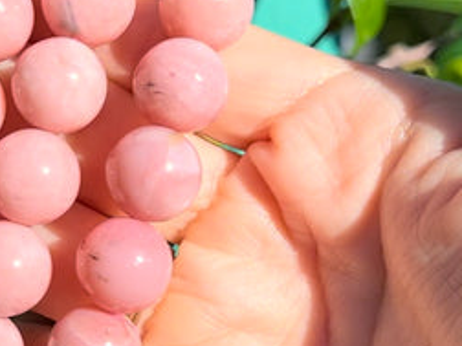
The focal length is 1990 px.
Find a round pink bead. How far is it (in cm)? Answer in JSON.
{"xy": [4, 268], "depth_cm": 29.5}
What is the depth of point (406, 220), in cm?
31.9
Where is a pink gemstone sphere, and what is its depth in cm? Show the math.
Pixel: (123, 264)
Endpoints: (81, 242), (167, 286)
Apparent size = √((167 - 81)² + (286 - 242)²) = 97 px
Actual size ≈ 1.4 cm
Distance = focal length × actual size / apparent size = 1990 × 1.4 / 97 = 28.7 cm
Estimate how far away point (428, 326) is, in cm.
31.6
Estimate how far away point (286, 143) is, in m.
0.335
